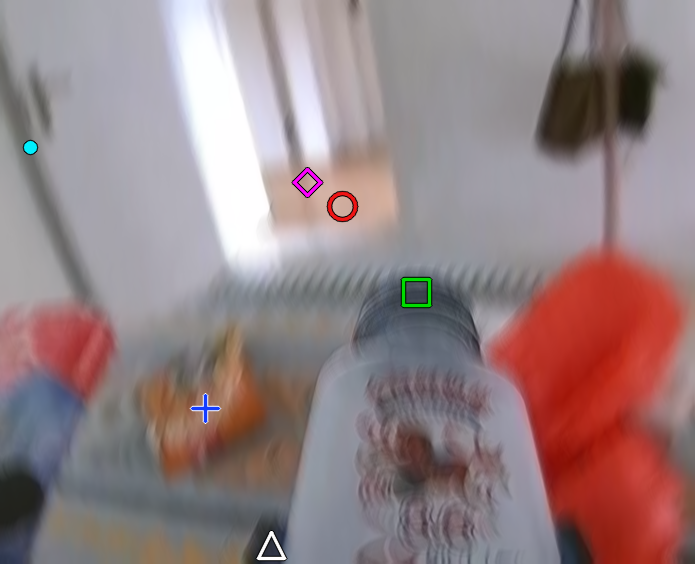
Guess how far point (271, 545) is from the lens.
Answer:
That's 3.8 inches.
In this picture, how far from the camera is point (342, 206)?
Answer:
106.2 inches.
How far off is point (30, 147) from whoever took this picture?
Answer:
58.4 inches or so.
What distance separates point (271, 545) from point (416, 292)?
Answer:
Straight line: 3.5 inches.
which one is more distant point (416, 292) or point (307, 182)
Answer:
Point (307, 182) is farther.
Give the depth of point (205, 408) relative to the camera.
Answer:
About 13.8 inches.
